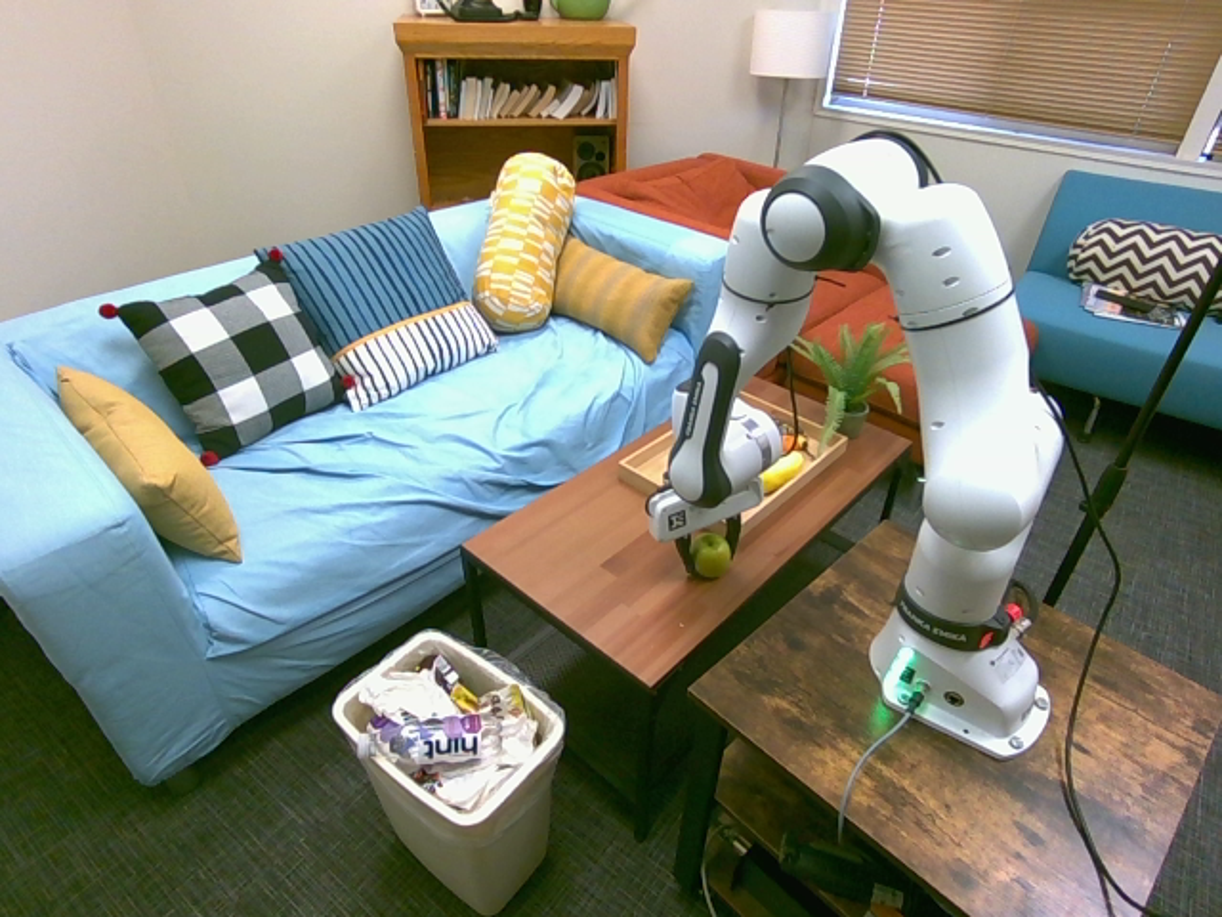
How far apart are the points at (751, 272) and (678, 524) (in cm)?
45.1
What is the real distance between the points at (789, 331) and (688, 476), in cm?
23.4
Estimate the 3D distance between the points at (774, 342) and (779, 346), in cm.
1.5
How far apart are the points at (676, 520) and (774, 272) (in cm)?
45.4
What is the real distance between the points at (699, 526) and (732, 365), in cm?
36.6
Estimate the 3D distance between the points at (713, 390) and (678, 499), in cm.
27.0
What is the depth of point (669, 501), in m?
1.18
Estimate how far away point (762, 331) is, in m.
0.92
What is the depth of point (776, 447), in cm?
107.4
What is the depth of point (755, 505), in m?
1.25
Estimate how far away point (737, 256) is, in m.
0.91
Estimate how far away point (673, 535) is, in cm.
120.9
